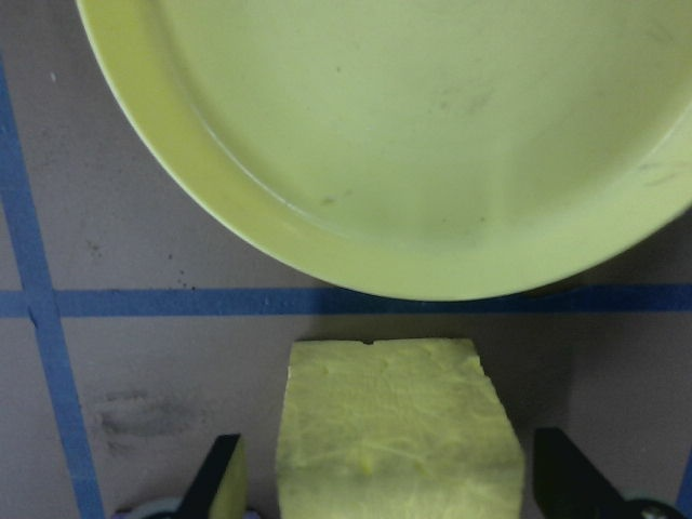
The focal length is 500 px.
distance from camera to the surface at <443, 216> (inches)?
6.0 inches.
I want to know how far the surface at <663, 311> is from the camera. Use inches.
6.6 inches.
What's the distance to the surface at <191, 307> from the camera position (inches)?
6.6 inches.
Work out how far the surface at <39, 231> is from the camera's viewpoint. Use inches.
6.3 inches.
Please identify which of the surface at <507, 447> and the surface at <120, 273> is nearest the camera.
The surface at <507, 447>.
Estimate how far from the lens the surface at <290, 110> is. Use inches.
5.7 inches.
